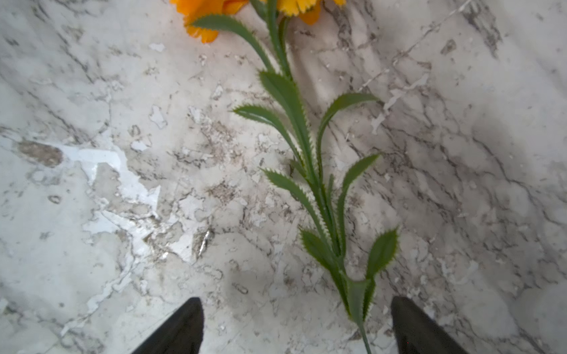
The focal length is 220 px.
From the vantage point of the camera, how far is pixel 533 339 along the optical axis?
137mm

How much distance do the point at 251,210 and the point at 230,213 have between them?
0.010 m

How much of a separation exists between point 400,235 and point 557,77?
0.443ft

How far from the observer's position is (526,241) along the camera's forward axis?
13.5 centimetres

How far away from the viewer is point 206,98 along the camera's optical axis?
11.2cm

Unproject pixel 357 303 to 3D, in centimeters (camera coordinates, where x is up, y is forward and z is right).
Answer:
(-6.0, 11.1, 3.8)

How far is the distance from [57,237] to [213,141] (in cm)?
8.2

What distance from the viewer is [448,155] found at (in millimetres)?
127

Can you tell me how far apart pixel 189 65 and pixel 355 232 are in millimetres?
116

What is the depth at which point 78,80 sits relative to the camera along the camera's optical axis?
0.106m

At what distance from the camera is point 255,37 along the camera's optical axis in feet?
0.370

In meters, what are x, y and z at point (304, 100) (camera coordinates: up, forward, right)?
(0.036, 0.117, 0.011)

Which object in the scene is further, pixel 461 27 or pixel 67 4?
pixel 461 27

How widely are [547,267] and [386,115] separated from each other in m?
0.145

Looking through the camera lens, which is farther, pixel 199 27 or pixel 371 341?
pixel 371 341

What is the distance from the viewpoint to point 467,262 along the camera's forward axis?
0.131 metres

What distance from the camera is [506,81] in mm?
130

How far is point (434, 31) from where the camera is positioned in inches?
4.86

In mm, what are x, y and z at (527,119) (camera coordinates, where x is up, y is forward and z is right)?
(33, 132, 150)
